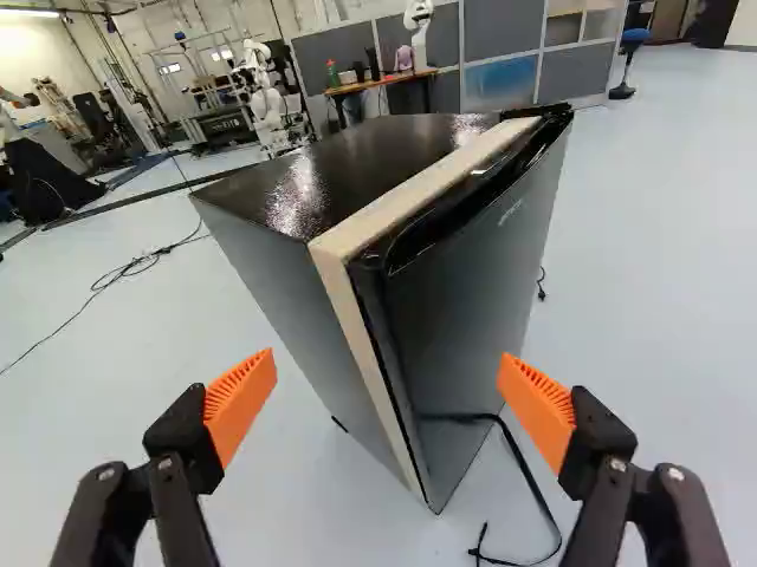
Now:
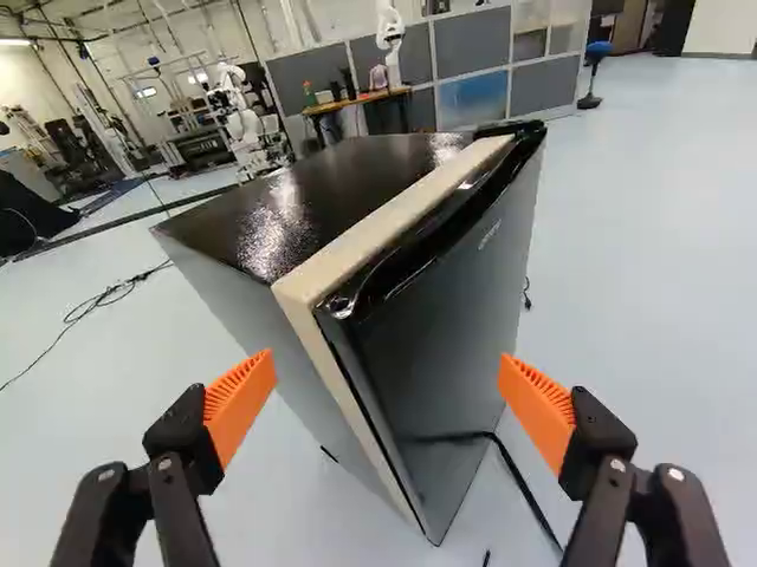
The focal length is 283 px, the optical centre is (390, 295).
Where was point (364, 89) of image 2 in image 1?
[389, 70]
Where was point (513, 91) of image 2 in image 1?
[542, 77]
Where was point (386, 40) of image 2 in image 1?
[414, 20]
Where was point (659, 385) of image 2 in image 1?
[668, 381]
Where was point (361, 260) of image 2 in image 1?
[390, 224]
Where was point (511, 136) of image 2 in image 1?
[538, 118]
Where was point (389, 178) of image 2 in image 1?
[416, 155]
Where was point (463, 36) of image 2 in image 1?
[493, 17]
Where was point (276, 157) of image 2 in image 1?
[297, 138]
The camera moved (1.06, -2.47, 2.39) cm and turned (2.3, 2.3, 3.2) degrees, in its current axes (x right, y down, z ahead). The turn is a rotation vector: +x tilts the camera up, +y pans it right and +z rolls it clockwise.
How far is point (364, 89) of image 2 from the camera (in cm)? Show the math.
Same point in image 1: (389, 70)
Lens distortion: small
Corrected for the turn = (389, 70) rotated by (-2.3, -2.3, -3.2) degrees = (366, 88)
Shift in x = 366 - 364 = 2 px, too small to triangulate
Depth by eye: about 295.6 cm
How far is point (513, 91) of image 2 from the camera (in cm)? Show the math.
Same point in image 1: (542, 77)
Lens distortion: small
Corrected for the turn = (542, 77) rotated by (-2.3, -2.3, -3.2) degrees = (512, 91)
Shift in x = 512 - 513 = -1 px, too small to triangulate
Depth by eye: about 325.5 cm
